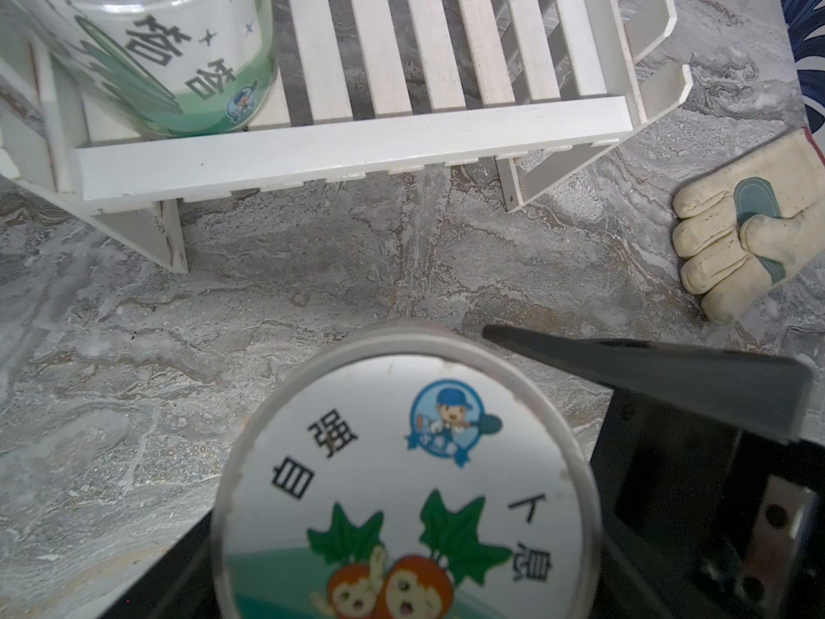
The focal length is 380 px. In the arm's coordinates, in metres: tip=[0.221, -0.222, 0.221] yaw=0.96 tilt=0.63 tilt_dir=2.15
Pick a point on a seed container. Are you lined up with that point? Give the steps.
Seed container: at (405, 500)
Going straight down, the gripper lands at: (408, 528)
Error right in the image ≈ -0.006 m
Error up in the image ≈ 0.013 m
Image right, in the arm's axes = (cos(yaw), sin(yaw)) = (cos(0.96), sin(0.96)) = (0.574, 0.819)
Image up, in the arm's axes = (-sin(yaw), cos(yaw)) = (-0.819, 0.574)
Move = error right × image right + error up × image up = -0.006 × (0.574, 0.819) + 0.013 × (-0.819, 0.574) = (-0.014, 0.003) m
New position = tip + move = (0.221, -0.222) + (-0.014, 0.003) = (0.207, -0.219) m
Distance to move = √((-0.014)² + 0.003²) = 0.014 m
Lined up (within 0.02 m)? 0.014 < 0.02, so yes
